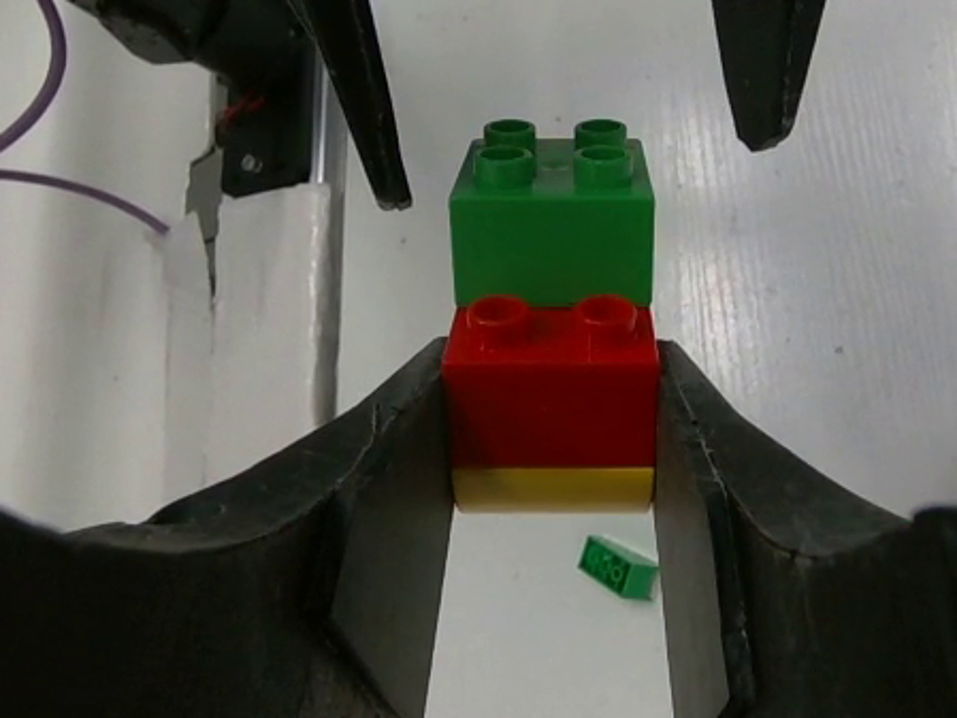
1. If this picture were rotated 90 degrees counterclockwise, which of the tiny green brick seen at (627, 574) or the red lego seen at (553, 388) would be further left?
the red lego
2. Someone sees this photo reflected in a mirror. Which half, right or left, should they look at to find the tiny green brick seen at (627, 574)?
left
